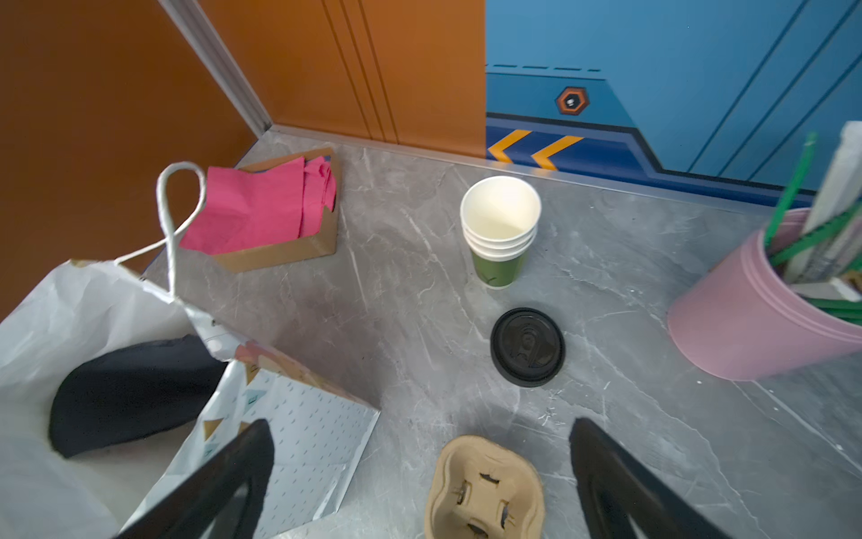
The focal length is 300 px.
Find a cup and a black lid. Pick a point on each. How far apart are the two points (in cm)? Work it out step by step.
Cup: at (501, 205), depth ~ 35.8 cm
Black lid: at (528, 345), depth ~ 36.9 cm
Gap in the image plane ~ 16.2 cm
Depth gap = 36.9 - 35.8 = 1.1 cm
Total distance = sqrt(gap in the image plane**2 + depth gap**2) = sqrt(16.2**2 + 1.1**2) = 16.2 cm
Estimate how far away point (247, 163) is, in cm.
72.4
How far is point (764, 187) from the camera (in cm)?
44.2
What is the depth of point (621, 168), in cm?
51.0
